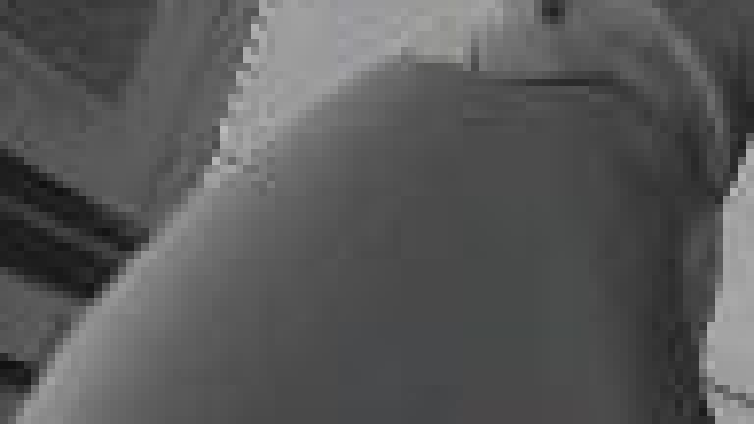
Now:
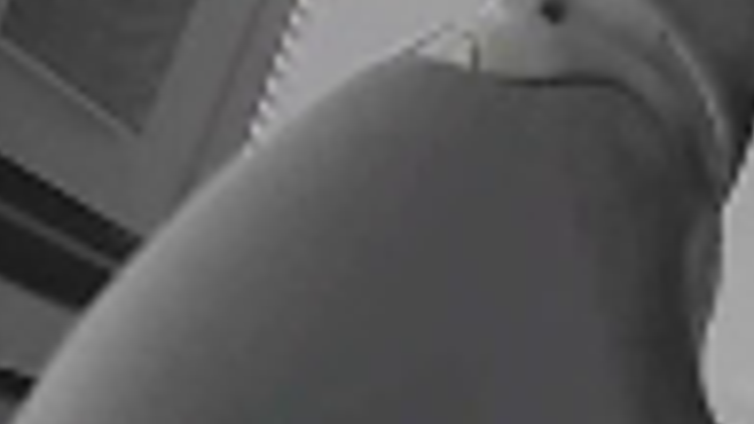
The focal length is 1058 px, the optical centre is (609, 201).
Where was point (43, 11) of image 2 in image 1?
out of view
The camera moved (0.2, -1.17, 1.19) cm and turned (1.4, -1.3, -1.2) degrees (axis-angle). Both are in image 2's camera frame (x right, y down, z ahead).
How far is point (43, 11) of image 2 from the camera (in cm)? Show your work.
Match in image 1: out of view, so can't triangulate
Depth by eye ~ 252.6 cm
